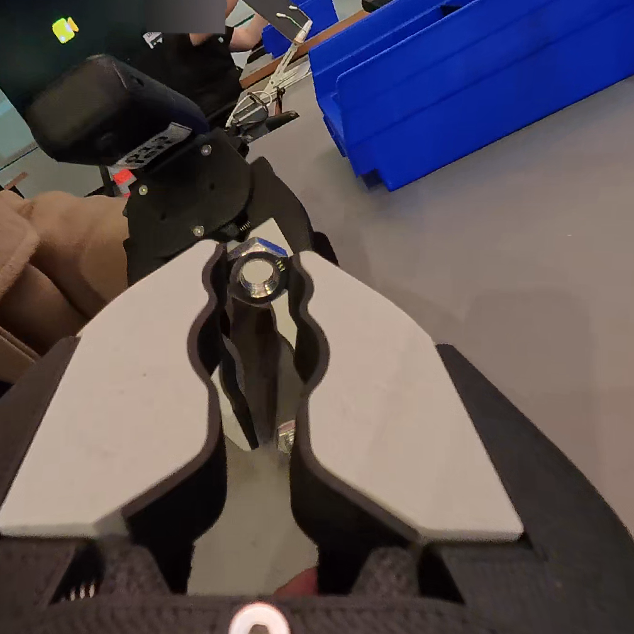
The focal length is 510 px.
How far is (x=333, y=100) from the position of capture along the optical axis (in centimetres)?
53.5

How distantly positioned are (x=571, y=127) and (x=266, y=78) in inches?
63.52

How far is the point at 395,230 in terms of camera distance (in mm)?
361

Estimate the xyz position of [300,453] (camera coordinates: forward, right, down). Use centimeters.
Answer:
(7.6, -0.3, 1.9)

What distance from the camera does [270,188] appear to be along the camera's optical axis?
0.785 feet

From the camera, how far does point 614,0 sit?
34.4 cm

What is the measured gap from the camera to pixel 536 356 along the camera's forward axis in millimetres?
229

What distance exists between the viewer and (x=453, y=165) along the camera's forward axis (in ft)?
1.310

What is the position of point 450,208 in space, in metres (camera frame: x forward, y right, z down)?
(0.351, 0.088, -0.077)

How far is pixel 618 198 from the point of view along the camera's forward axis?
0.285m

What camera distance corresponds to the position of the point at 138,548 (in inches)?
2.40

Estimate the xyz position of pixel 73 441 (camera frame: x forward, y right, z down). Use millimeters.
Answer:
(72, -36, 18)

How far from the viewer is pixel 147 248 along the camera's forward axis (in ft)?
0.823
